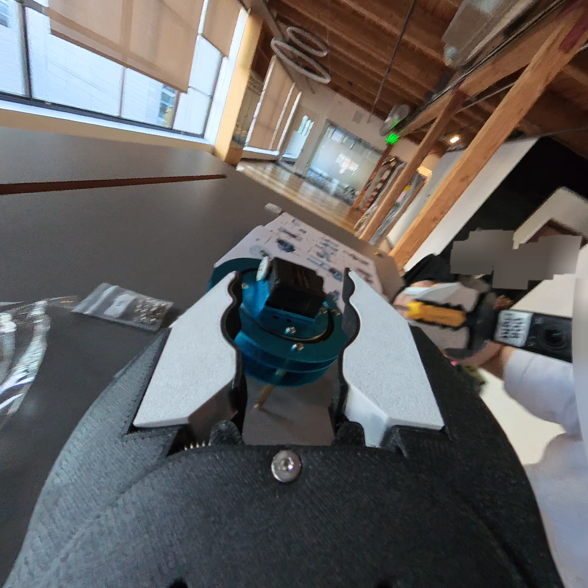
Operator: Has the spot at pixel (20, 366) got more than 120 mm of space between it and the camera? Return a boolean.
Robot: True
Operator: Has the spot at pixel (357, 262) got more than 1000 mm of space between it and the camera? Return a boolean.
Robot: False
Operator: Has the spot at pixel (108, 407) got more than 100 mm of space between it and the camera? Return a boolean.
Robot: False
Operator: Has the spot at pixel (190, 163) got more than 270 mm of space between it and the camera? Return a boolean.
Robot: True
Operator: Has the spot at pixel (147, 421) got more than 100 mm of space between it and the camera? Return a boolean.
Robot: False
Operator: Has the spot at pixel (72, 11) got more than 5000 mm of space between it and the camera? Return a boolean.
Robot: False
